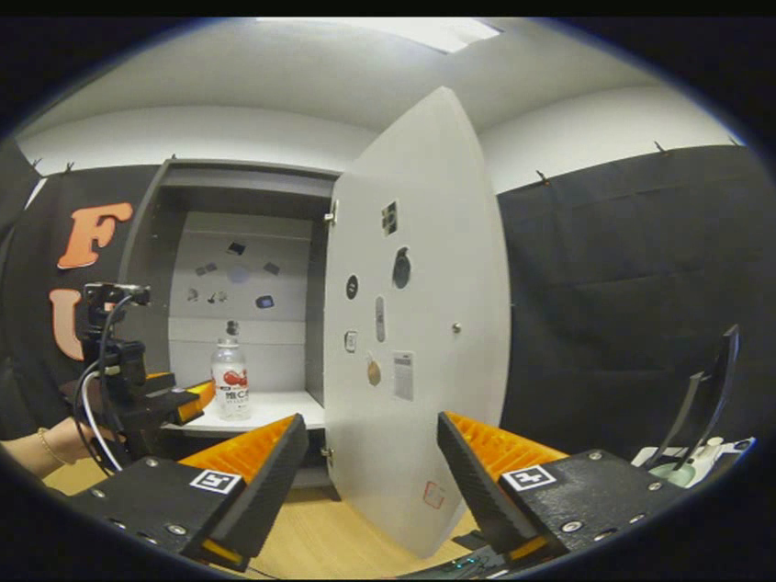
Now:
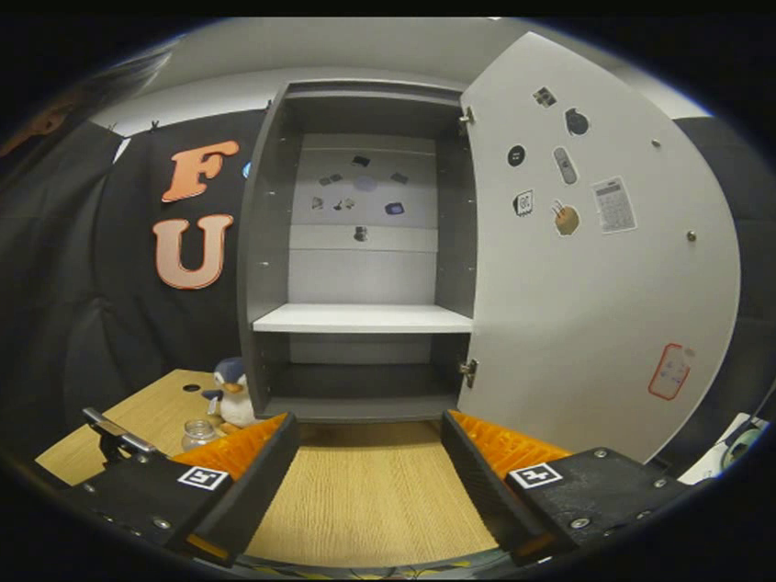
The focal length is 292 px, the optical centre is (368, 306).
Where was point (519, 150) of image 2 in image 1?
[354, 282]
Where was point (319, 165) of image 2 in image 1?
[196, 252]
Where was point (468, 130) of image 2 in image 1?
[329, 232]
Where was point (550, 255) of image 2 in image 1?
[364, 393]
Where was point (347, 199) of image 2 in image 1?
[220, 292]
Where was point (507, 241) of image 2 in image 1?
[339, 366]
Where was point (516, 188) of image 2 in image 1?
[347, 323]
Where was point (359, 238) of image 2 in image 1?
[231, 332]
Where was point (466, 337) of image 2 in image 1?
[321, 431]
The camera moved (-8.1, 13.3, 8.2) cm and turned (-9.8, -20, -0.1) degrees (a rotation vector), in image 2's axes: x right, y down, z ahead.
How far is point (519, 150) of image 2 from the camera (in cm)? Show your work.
Same point in image 1: (354, 282)
Lens distortion: too large to triangulate
Depth by eye ~ 30.9 cm
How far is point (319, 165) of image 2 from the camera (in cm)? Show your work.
Same point in image 1: (196, 252)
Lens distortion: too large to triangulate
Depth by eye ~ 71.1 cm
